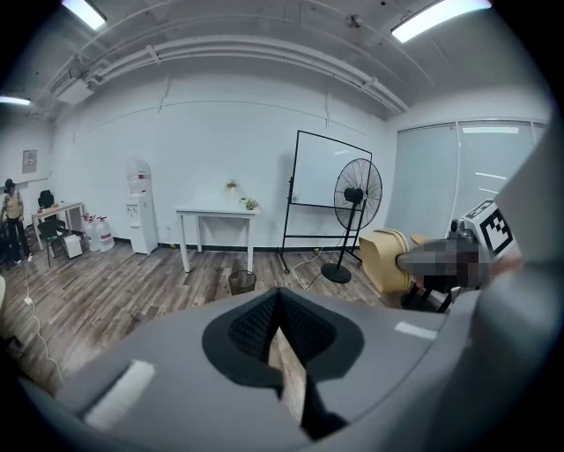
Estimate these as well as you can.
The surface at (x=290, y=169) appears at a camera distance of 1.821 m.
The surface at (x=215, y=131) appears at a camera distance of 1.473 m.
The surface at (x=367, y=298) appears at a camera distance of 1.223 m.
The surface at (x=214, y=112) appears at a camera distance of 1.388 m.
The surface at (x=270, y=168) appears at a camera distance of 1.763 m.
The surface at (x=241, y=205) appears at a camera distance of 1.549 m.
